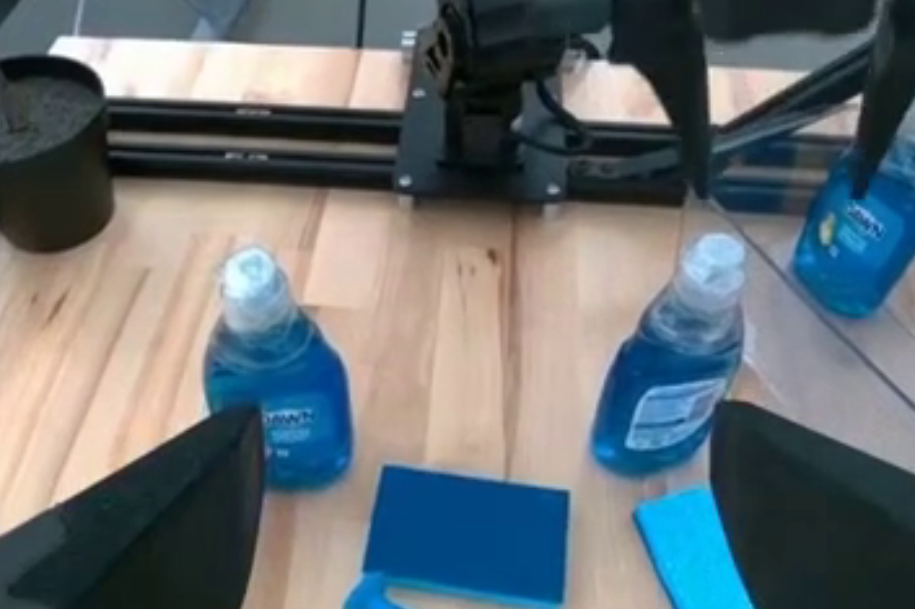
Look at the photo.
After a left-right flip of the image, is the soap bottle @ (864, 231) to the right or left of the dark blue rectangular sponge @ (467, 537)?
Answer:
Left
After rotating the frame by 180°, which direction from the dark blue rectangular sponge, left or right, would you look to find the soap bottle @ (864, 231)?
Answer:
Left
